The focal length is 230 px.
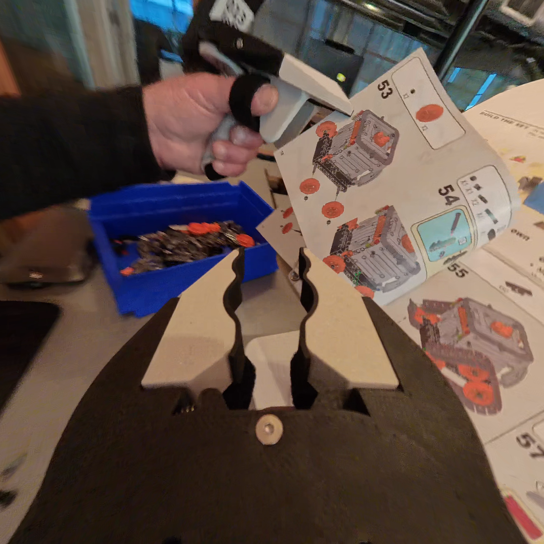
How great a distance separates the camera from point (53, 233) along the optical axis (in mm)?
384

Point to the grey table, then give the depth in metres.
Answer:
(73, 368), 0.271 metres

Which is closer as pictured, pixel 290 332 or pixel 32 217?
pixel 290 332

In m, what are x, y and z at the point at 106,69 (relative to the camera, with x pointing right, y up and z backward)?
(-2.433, 2.975, -3.359)

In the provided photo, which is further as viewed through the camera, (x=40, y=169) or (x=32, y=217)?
(x=32, y=217)

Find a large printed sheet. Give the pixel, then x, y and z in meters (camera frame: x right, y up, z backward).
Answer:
[485,288], at (0.149, -0.012, -0.159)

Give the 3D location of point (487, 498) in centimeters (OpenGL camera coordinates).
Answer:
(4.1, -4.3, -4.3)

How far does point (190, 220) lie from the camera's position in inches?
19.42

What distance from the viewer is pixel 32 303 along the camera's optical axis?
29.6 cm

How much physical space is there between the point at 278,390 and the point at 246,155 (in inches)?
11.60

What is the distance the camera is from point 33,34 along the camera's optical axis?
2.424m

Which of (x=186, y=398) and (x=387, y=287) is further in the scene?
(x=387, y=287)

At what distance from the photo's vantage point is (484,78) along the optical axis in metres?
4.936

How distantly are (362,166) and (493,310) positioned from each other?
13.4 centimetres

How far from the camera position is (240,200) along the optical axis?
0.526 meters

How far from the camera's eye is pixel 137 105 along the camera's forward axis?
206 mm

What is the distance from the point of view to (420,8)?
4.230 metres

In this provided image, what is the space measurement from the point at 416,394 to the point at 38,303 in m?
0.417

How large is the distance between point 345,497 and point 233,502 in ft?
0.065
